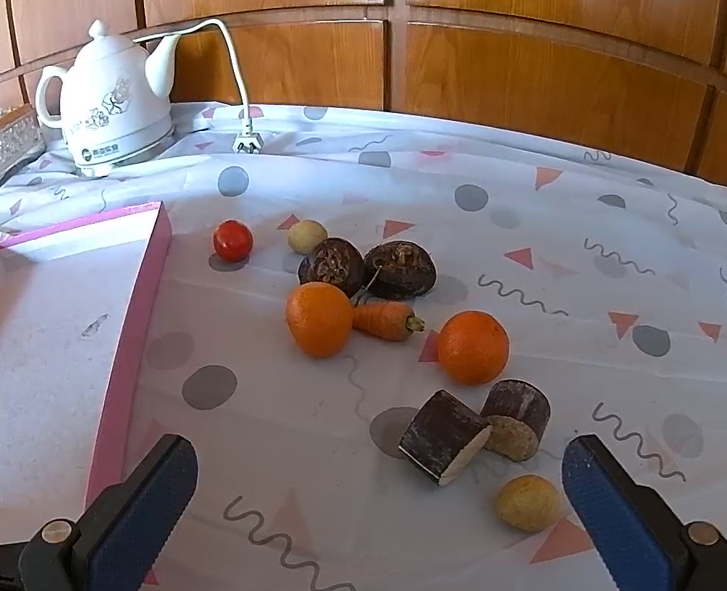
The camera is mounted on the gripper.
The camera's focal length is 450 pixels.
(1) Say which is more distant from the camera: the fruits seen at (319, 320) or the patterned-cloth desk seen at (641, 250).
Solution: Between the fruits seen at (319, 320) and the patterned-cloth desk seen at (641, 250), the greater distance from the camera belongs to the patterned-cloth desk.
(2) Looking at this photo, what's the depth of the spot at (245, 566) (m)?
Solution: The spot at (245, 566) lies at roughly 0.153 metres from the camera.
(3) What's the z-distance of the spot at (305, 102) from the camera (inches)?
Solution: The spot at (305, 102) appears at a camera distance of 21.0 inches.
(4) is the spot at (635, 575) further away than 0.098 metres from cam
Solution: No.
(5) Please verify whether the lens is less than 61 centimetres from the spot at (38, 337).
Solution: Yes.
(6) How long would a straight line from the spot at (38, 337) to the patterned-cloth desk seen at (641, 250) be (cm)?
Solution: The spot at (38, 337) and the patterned-cloth desk seen at (641, 250) sit about 48.0 centimetres from each other.
